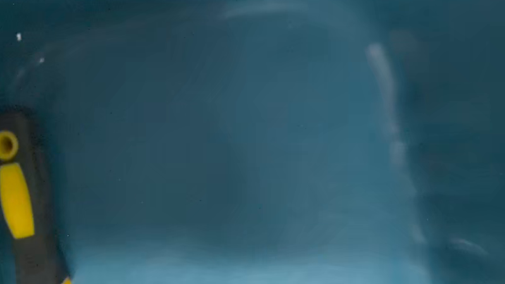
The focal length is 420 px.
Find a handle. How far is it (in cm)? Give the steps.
Position in the image: (11, 137)
Edges: (3, 214), (50, 205)
Span in pixels = √((50 − 3)² + (214 − 205)²) = 48 px
True span ≈ 1.4 cm
Depth = focal length × true span ÷ span in pixels = 420 × 1.4 ÷ 48 = 12.2 cm
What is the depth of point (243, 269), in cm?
14.5
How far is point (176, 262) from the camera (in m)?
0.146
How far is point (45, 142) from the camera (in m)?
0.147
